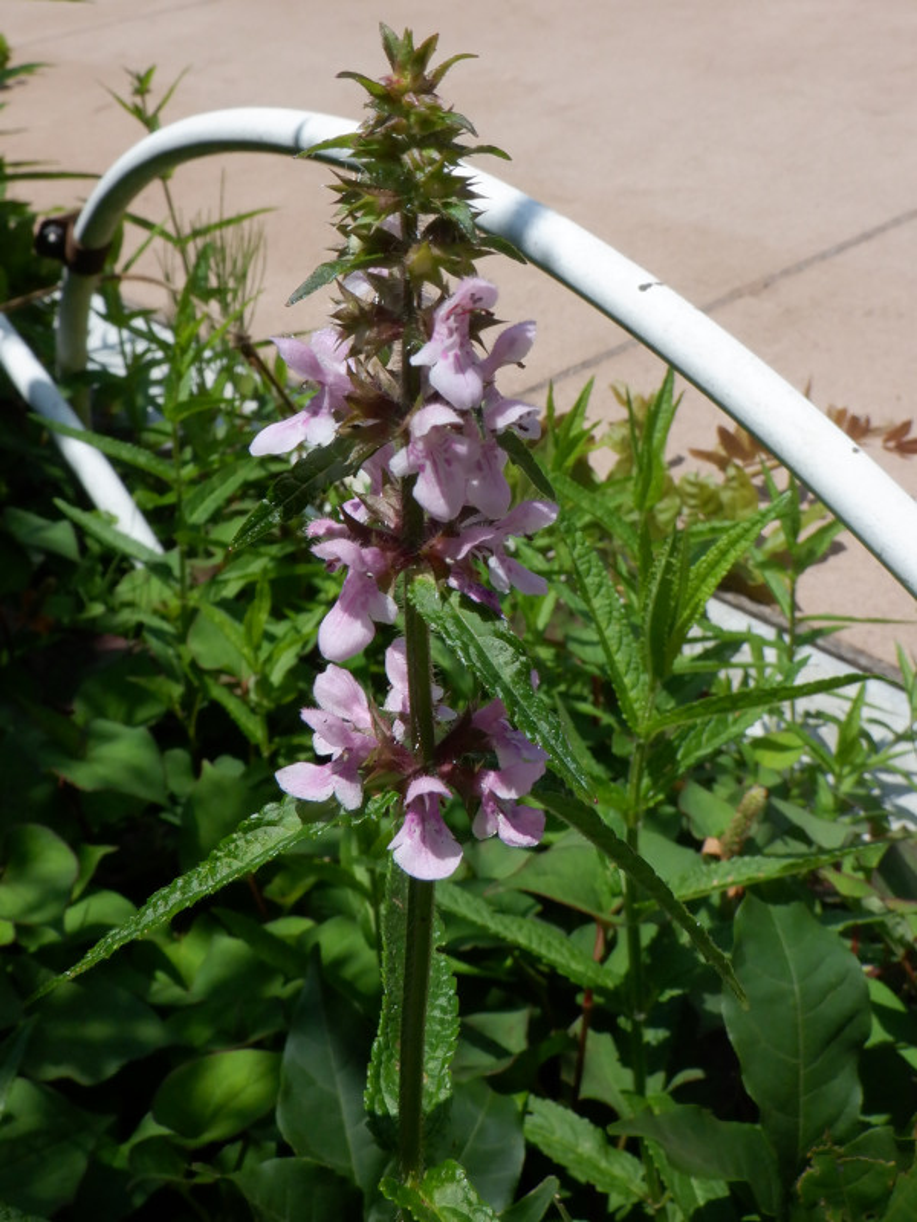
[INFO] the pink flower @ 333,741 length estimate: 16 mm
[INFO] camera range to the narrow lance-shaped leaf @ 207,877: 226 mm
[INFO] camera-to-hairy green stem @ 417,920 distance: 242 mm
